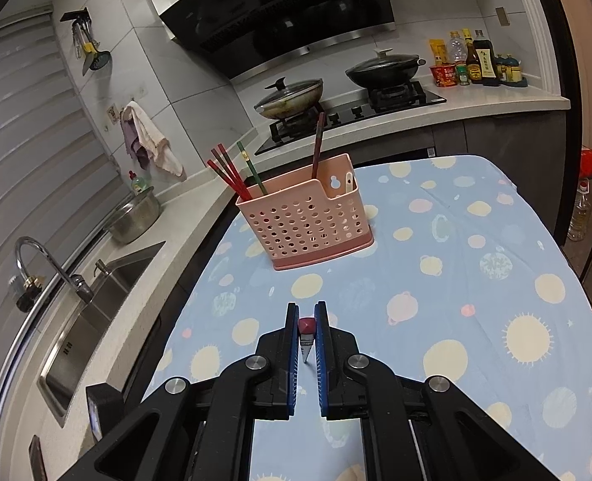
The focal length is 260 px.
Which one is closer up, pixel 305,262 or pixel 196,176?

pixel 305,262

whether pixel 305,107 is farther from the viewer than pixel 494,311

yes

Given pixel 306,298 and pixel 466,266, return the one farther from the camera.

pixel 306,298

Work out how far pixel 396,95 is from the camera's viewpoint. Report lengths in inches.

34.5 inches

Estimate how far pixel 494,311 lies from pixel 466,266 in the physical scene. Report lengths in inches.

3.3 inches

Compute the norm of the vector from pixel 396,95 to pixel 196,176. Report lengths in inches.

33.9 inches

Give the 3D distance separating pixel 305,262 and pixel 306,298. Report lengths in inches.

3.1 inches

